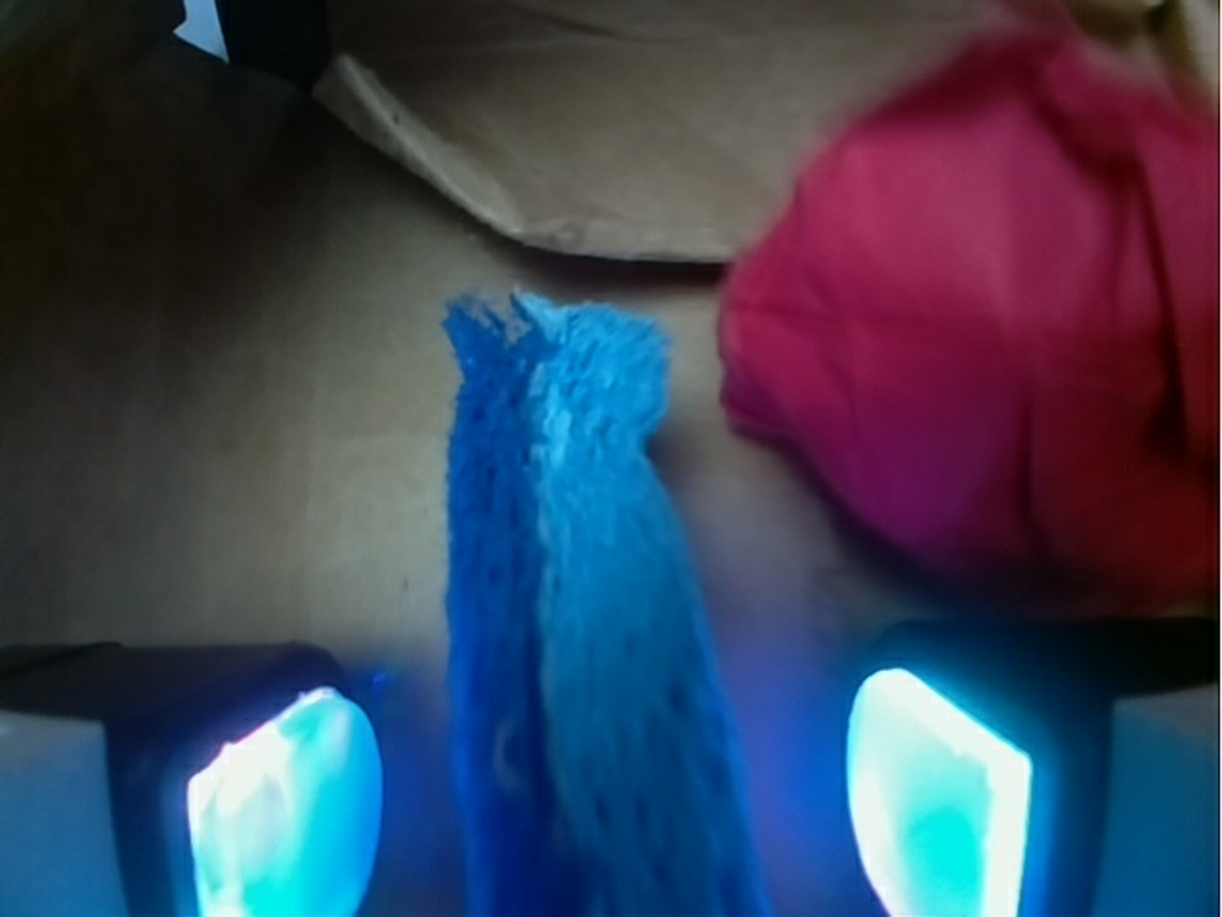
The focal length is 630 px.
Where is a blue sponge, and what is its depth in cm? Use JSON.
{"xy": [596, 744], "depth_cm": 4.3}
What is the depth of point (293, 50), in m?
0.091
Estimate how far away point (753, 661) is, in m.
0.075
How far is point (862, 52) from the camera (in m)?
0.099
